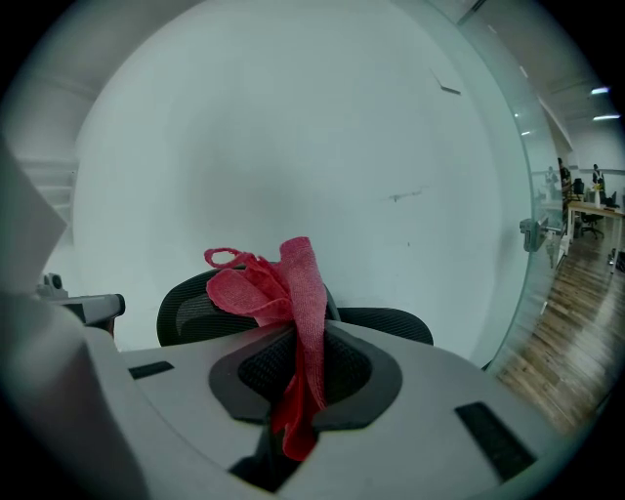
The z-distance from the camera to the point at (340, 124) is 230 millimeters.
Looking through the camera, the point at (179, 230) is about 283 millimeters away.
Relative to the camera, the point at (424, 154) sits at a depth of 232 millimeters.
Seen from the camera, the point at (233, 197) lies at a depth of 265 millimeters.
